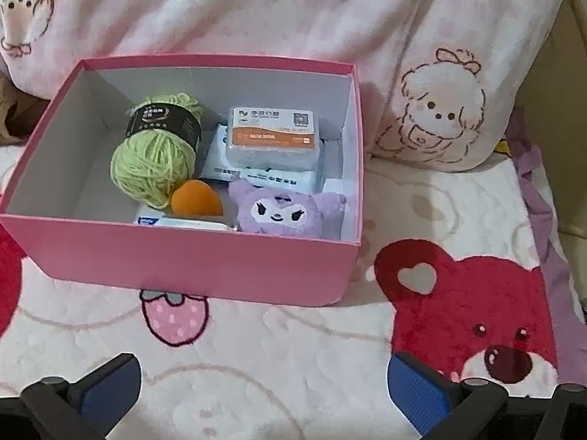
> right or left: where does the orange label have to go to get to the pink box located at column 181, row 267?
Left
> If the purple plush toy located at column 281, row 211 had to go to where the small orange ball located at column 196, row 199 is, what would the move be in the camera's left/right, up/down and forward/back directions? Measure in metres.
Left by 0.074 metres, up by 0.011 metres, forward by 0.008 metres
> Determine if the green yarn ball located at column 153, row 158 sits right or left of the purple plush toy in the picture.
Left
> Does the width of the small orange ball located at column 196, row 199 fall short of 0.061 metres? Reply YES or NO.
YES
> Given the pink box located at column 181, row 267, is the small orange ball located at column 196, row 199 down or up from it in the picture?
Up
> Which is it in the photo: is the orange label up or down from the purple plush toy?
Up
